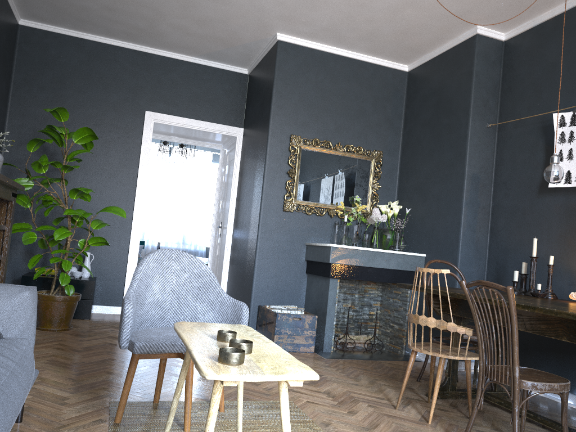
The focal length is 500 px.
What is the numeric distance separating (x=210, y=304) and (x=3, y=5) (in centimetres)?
377

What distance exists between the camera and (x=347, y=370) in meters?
3.84

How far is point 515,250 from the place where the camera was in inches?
161

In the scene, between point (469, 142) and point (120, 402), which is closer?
point (120, 402)

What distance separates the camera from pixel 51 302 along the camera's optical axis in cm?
416

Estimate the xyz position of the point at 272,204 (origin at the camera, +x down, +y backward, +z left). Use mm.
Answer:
(-192, -4904, 152)

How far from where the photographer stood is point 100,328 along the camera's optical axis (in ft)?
14.9

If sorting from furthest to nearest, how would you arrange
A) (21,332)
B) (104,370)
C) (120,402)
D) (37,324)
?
1. (37,324)
2. (104,370)
3. (120,402)
4. (21,332)

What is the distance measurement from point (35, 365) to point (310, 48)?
3771 millimetres

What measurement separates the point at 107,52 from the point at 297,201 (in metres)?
2.74

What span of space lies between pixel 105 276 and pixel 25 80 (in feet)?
7.31

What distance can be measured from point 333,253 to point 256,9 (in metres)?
2.30

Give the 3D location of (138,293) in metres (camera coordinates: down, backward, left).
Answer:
(0.34, -2.44, 0.73)

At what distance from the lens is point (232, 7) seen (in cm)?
448

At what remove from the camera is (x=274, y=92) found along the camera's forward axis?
493 cm

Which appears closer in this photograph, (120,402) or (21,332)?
(21,332)

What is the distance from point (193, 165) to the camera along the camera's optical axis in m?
10.3

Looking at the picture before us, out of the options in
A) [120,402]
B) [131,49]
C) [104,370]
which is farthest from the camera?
[131,49]

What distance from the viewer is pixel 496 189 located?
438 centimetres

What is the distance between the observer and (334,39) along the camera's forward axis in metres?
4.95

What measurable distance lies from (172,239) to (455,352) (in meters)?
7.96

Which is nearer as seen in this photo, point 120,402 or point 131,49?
point 120,402

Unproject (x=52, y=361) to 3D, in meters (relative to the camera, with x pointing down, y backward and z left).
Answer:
(0.89, -3.23, 1.52)
